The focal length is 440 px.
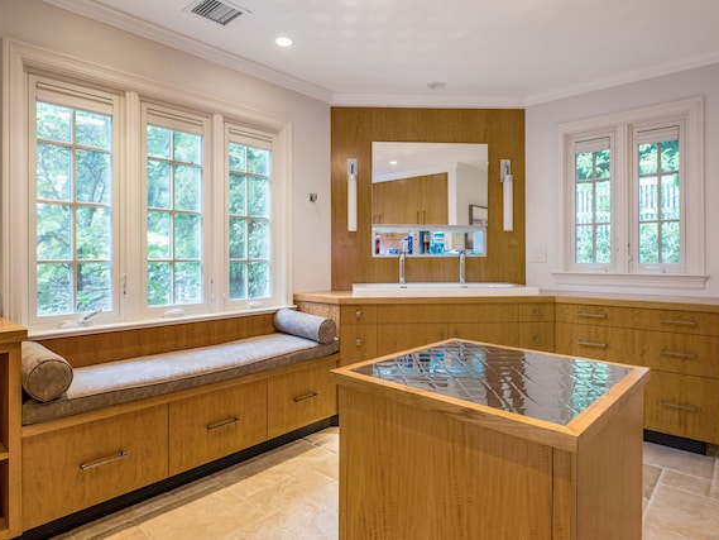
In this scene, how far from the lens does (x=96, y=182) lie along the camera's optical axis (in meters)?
2.49

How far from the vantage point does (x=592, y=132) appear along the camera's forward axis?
3.47 m

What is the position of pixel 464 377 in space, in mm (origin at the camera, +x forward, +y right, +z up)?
(1389, 337, -344)

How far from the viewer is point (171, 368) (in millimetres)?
2260

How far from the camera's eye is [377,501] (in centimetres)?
130

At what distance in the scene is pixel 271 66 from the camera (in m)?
3.18

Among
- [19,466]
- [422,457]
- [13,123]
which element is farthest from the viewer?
[13,123]

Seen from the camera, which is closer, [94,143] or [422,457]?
[422,457]

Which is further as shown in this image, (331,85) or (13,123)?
(331,85)

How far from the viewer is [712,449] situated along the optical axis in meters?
2.69

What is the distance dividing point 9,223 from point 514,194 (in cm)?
350

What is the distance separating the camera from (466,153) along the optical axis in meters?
3.73

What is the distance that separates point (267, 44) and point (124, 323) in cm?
195

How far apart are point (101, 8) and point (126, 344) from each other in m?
1.85

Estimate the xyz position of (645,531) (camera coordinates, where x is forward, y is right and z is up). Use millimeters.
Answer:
(1902, 1263, -1156)

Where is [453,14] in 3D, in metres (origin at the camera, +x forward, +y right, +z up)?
(2.48, 0.54, 1.46)

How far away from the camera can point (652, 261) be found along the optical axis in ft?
10.6

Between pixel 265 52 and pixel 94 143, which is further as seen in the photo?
pixel 265 52

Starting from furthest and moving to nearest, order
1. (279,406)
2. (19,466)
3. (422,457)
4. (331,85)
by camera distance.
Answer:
(331,85), (279,406), (19,466), (422,457)

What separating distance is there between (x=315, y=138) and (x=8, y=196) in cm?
210

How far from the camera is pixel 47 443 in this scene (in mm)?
1820

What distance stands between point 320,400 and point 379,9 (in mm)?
2430

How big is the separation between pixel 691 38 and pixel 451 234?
2.02 m
